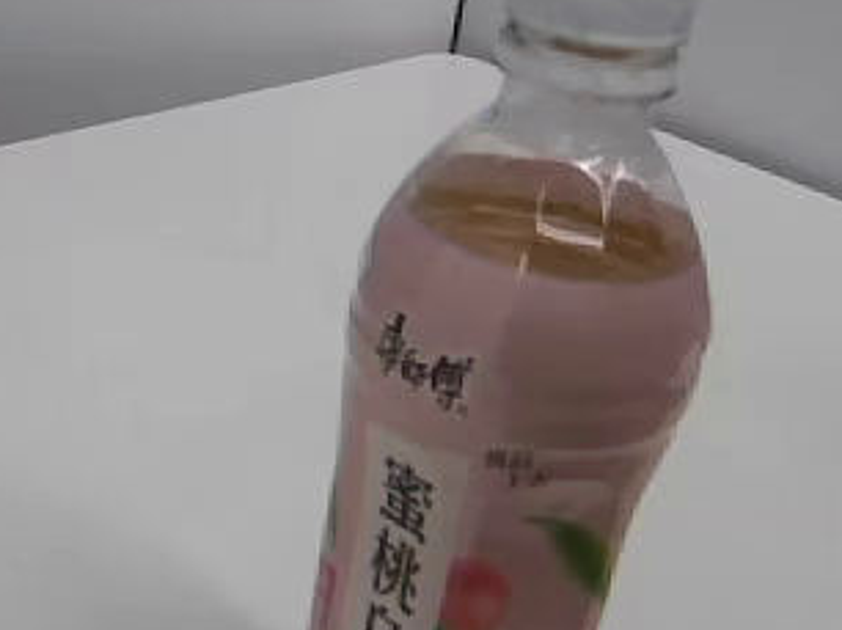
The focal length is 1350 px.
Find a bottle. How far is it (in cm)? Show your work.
Location: (529, 317)
Edge pixels: (344, 414), (639, 494)
Size in the image = sqrt((639 - 344)^2 + (494 - 414)^2) = 306 px
Actual size ≈ 5.3 cm
Depth = focal length * actual size / size in the image = 1350 * 5.3 / 306 = 23.4 cm
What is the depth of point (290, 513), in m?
0.407
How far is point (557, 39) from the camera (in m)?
0.208
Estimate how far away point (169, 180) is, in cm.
61.9
